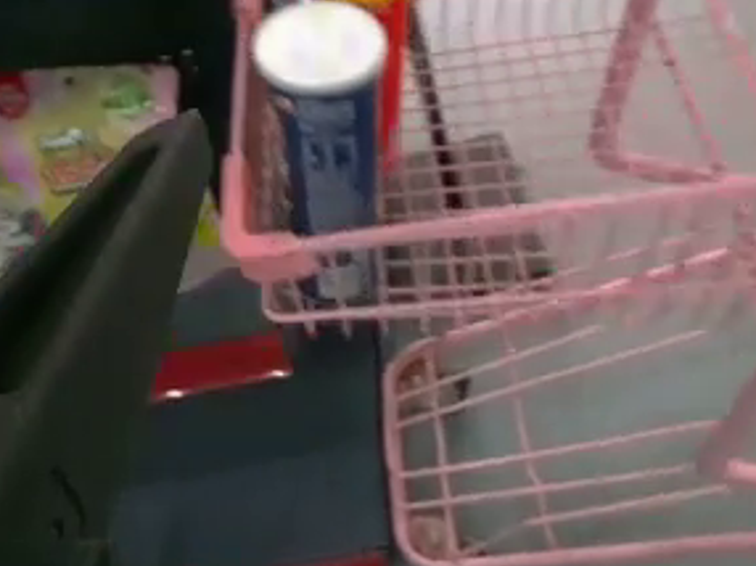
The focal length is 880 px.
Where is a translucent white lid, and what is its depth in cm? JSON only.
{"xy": [318, 48], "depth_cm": 44.6}
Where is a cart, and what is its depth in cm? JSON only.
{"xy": [611, 361], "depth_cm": 114.3}
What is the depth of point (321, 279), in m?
0.533
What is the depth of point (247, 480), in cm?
101.8
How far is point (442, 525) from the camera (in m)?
0.978
